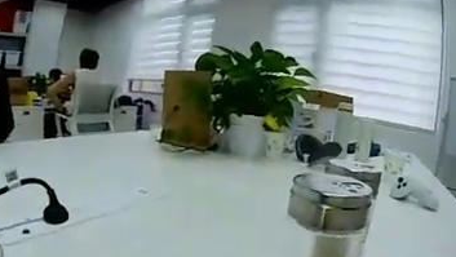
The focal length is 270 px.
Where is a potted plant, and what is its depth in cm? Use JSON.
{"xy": [261, 84], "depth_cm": 80.1}
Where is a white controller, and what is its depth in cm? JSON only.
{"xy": [411, 189], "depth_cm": 54.6}
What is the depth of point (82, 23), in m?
3.94
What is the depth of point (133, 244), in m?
0.27
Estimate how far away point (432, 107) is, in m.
1.97
